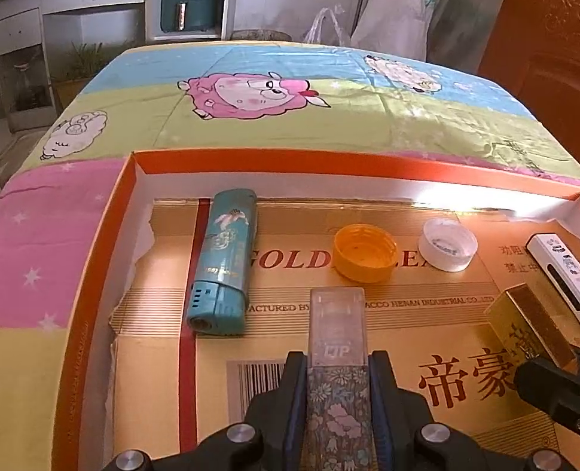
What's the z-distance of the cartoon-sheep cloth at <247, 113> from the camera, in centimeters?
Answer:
27.7 centimeters
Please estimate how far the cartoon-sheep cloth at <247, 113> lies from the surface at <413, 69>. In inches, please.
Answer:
10.2 inches
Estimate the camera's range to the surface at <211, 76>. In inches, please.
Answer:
13.0 inches
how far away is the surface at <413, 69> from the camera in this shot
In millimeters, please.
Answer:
414 millimeters
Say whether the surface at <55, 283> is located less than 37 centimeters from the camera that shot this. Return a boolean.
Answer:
true
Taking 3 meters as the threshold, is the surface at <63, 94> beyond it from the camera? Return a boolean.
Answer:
false
